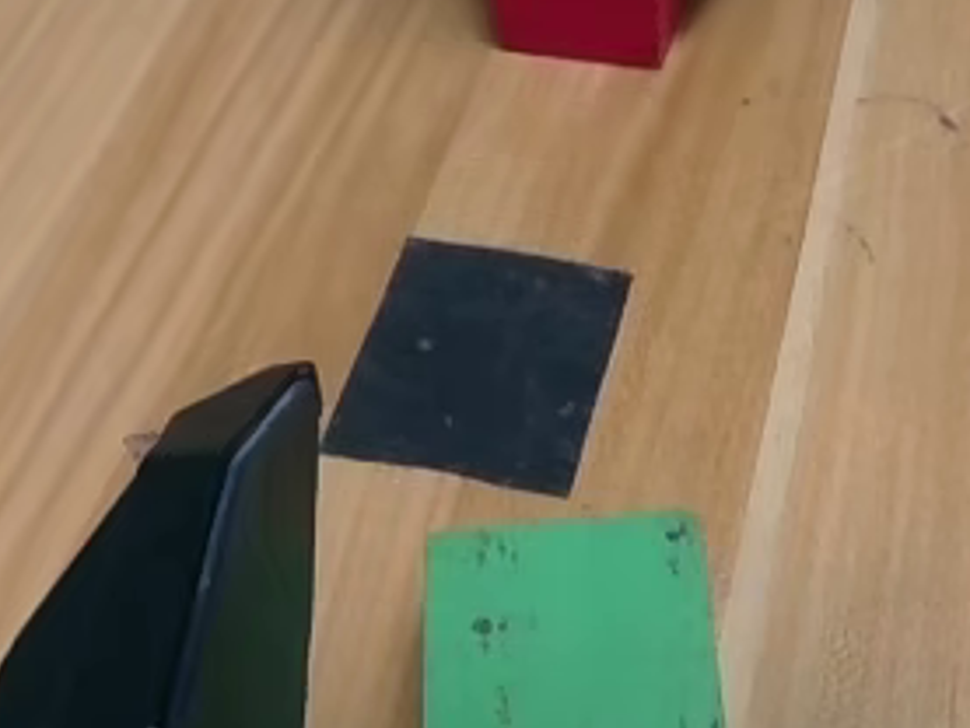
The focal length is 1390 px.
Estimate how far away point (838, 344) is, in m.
0.268
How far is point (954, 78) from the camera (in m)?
0.308
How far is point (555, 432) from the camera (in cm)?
26.2
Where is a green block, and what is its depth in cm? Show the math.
Location: (576, 694)
Edge pixels: (423, 707), (724, 688)
Apparent size = √((724 − 423)² + (707 − 688)²) = 302 px
Physical size ≈ 4.1 cm
Depth = focal length × physical size / apparent size = 1390 × 4.1 / 302 = 18.9 cm
